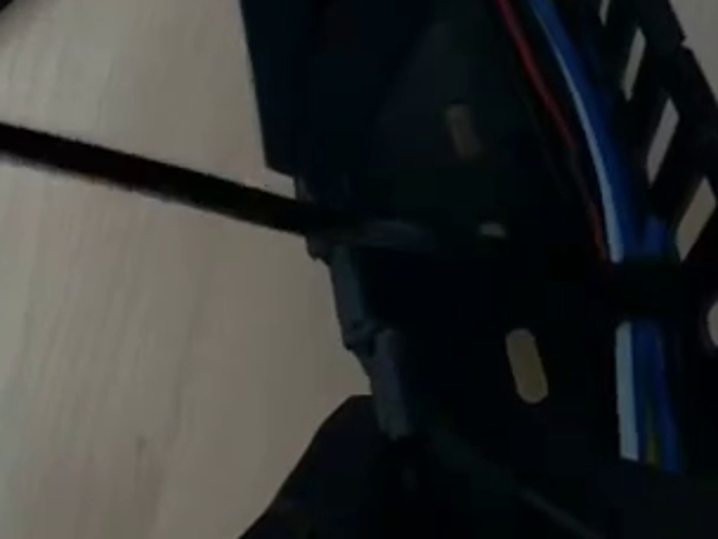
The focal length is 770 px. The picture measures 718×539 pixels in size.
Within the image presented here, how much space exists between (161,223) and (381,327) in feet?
0.315

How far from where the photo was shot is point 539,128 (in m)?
0.129

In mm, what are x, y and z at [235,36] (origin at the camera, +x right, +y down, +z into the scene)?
(-32, -60, 198)

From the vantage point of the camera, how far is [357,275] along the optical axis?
0.109 metres

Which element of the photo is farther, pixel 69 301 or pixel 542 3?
pixel 69 301

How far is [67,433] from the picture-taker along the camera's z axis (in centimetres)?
17.2

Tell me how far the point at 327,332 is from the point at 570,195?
0.063m

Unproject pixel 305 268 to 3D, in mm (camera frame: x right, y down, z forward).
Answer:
(-12, 0, 172)

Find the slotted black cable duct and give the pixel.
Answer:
[700,270]

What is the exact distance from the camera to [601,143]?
127mm

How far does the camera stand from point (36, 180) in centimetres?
19.8

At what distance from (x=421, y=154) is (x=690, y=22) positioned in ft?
0.282

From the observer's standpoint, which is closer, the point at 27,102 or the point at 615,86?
the point at 615,86

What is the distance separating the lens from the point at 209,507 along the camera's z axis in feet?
0.522

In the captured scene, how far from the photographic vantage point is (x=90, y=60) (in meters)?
0.207

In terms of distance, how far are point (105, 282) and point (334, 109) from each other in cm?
10.4

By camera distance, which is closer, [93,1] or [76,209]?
[76,209]

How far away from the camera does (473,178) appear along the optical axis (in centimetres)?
12.3
